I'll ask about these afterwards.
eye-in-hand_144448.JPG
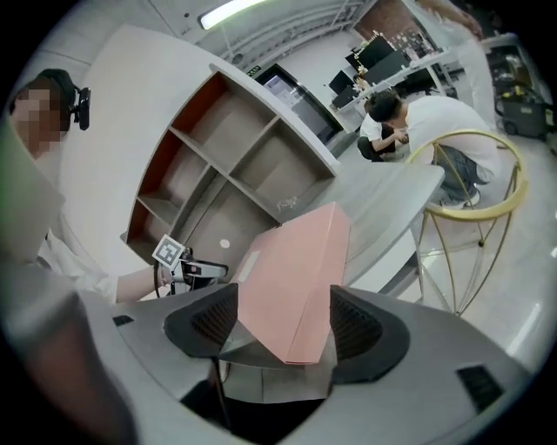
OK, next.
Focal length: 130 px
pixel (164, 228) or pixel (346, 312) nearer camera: pixel (346, 312)
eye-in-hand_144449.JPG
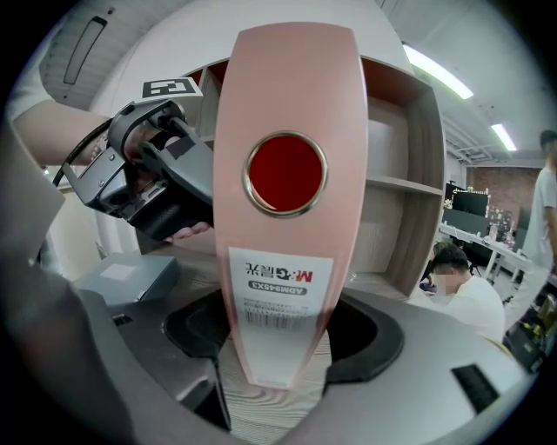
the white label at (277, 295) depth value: 2 inches
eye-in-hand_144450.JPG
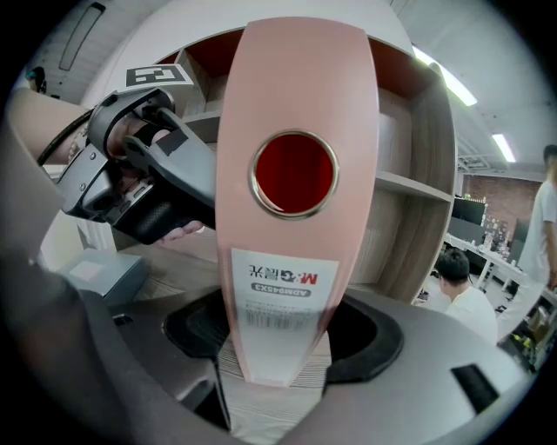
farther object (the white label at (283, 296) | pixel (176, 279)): pixel (176, 279)
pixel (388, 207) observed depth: 11 inches
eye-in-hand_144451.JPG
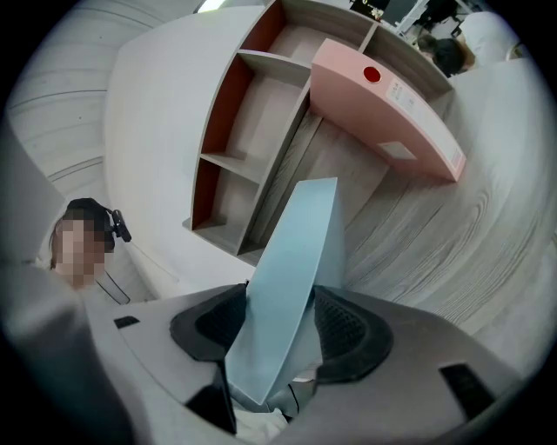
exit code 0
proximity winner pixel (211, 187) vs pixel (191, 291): pixel (211, 187)
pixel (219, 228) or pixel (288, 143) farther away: pixel (219, 228)
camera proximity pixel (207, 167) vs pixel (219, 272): pixel (207, 167)
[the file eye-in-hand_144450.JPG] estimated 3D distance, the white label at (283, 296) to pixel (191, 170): 4 inches
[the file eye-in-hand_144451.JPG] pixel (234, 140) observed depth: 16 inches
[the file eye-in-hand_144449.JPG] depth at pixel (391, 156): 11 inches
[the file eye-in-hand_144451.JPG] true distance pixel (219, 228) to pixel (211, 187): 7 inches
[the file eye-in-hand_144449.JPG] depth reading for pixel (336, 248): 2 inches
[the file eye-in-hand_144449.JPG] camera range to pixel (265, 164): 2 inches
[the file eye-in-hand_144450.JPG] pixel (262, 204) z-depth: 2 inches
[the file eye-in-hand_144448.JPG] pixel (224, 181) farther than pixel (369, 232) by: 12 inches
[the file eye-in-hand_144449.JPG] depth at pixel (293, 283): 2 inches
